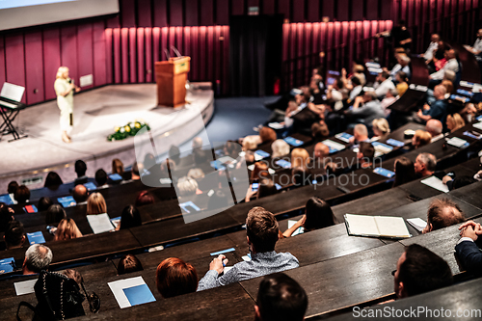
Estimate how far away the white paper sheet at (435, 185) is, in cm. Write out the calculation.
Opposite edges: (422, 180), (448, 191)
Real span ≈ 25.4 cm
Span in pixels = sqrt((448 - 422)^2 + (191 - 180)^2) = 28 px
Focal length ≈ 490 px
Distance = focal length * real span / span in pixels = 490 * 25.4 / 28 = 444.5 cm
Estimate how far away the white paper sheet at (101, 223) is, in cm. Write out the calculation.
Opposite edges: (86, 215), (114, 230)
Real span ≈ 28.9 cm
Span in pixels = sqrt((114 - 86)^2 + (230 - 215)^2) = 32 px
Distance = focal length * real span / span in pixels = 490 * 28.9 / 32 = 442.5 cm
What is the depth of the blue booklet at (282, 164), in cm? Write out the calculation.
Opposite edges: (275, 161), (291, 167)
Real span ≈ 20.2 cm
Span in pixels = sqrt((291 - 275)^2 + (167 - 161)^2) = 17 px
Distance = focal length * real span / span in pixels = 490 * 20.2 / 17 = 582.2 cm
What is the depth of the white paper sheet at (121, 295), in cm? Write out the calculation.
Opposite edges: (110, 290), (145, 282)
Real span ≈ 19.5 cm
Span in pixels = sqrt((145 - 110)^2 + (290 - 282)^2) = 36 px
Distance = focal length * real span / span in pixels = 490 * 19.5 / 36 = 265.4 cm
